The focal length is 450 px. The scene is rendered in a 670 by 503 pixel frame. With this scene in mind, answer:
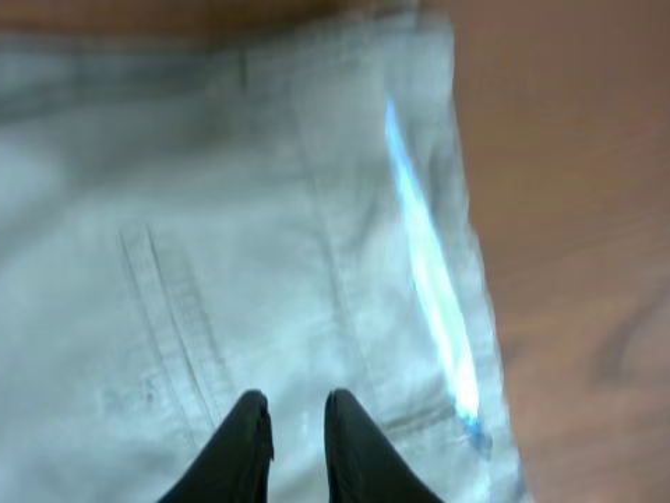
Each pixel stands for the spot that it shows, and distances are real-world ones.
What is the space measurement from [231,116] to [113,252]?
0.267 feet

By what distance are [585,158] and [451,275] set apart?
0.090m

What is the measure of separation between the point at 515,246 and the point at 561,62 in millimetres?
92

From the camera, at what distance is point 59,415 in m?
0.203

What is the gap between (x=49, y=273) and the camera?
194mm

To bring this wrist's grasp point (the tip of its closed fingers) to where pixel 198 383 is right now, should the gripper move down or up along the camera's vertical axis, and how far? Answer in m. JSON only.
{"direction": "down", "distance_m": 0.030}

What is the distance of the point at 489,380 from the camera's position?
244 mm

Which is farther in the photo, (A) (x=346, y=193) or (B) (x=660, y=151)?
(B) (x=660, y=151)

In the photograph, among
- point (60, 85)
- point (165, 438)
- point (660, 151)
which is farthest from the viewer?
point (660, 151)

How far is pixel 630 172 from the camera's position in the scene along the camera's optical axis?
244 mm

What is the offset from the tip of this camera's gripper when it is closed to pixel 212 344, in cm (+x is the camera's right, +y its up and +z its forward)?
(-5.0, -1.1, 11.8)

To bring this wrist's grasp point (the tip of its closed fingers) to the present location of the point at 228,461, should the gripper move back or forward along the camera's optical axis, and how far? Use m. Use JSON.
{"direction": "back", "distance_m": 0.032}

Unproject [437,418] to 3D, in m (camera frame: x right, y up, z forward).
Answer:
(0.053, -0.087, 0.241)

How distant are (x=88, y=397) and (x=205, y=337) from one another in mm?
62

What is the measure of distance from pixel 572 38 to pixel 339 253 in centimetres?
15.4

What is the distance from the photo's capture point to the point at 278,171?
0.209 m

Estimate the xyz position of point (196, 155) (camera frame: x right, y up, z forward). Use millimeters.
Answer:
(-63, 43, 201)

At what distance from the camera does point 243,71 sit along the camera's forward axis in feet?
0.657

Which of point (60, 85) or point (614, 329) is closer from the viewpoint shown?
point (60, 85)

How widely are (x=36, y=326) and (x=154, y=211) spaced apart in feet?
0.248

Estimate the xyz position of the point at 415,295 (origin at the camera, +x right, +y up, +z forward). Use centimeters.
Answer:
(3.9, -2.2, 23.0)

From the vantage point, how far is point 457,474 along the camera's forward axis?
0.247m

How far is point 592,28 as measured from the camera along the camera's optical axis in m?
0.230

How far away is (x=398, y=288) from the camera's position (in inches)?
8.95

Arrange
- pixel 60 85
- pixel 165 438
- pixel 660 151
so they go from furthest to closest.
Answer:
pixel 660 151
pixel 165 438
pixel 60 85

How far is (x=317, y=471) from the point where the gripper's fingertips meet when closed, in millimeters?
157
